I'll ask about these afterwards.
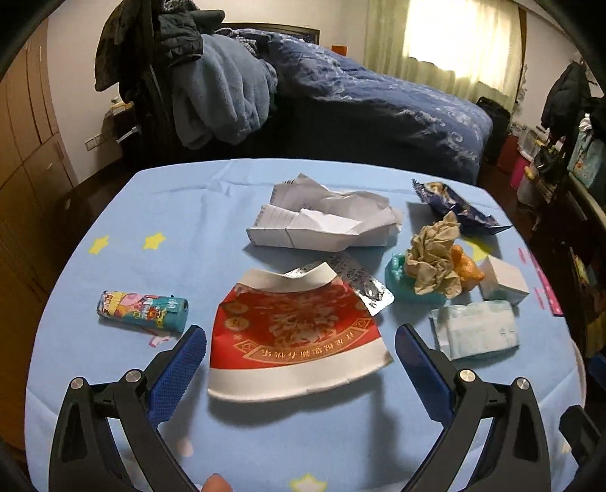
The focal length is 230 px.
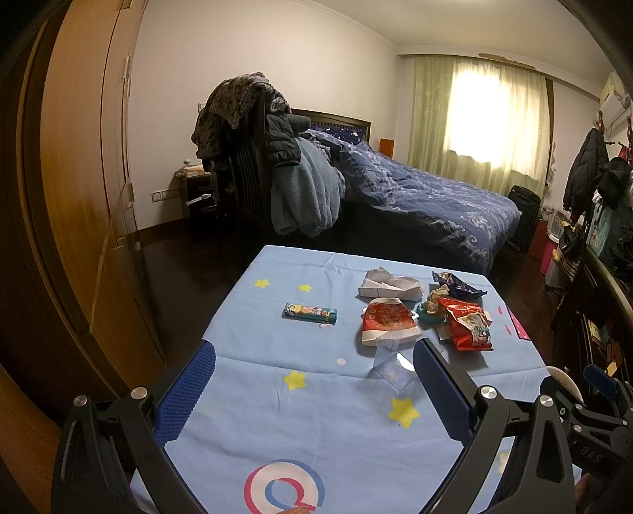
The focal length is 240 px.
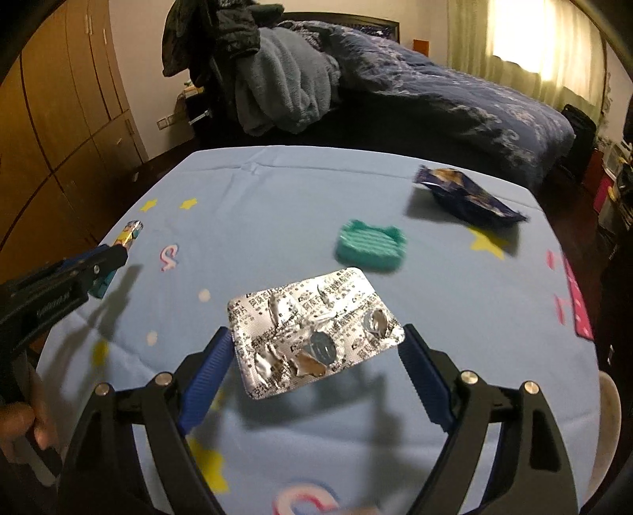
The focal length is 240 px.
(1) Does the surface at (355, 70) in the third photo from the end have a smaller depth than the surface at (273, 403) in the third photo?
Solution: No.
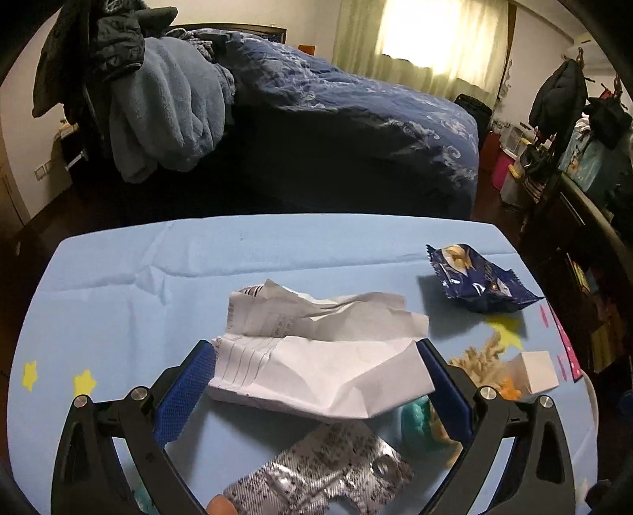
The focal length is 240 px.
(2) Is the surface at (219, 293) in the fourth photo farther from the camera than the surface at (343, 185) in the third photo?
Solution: No.
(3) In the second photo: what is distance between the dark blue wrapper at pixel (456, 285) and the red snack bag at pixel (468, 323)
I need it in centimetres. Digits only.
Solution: 14.8
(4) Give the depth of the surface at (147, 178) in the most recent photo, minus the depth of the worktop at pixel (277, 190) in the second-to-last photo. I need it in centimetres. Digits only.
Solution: 17.8
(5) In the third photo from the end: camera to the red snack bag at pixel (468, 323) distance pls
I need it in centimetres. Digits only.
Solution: 30.5
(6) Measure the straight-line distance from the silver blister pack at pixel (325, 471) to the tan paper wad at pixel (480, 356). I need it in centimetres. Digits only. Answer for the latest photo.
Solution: 9.7
